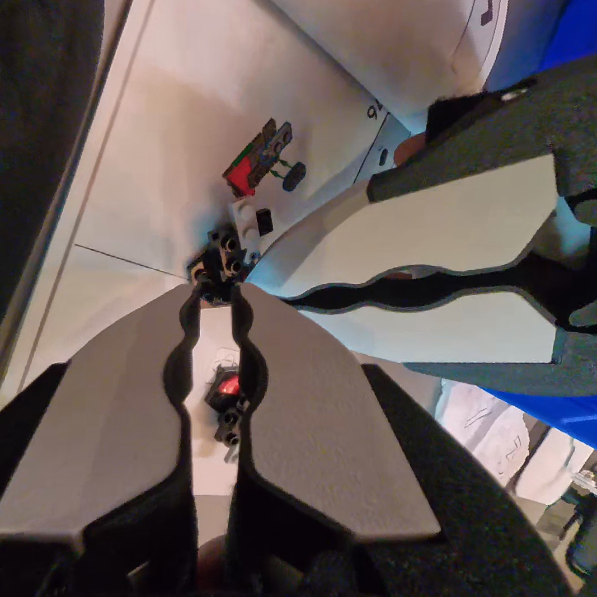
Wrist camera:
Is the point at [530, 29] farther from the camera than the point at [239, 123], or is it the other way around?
the point at [530, 29]
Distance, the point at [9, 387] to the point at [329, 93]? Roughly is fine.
approx. 6 inches
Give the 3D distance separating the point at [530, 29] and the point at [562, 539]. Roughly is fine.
approx. 150 inches
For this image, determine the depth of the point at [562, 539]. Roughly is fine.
approx. 127 inches
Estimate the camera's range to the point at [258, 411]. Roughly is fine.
approx. 3 inches
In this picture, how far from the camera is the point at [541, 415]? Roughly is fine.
approx. 8 inches
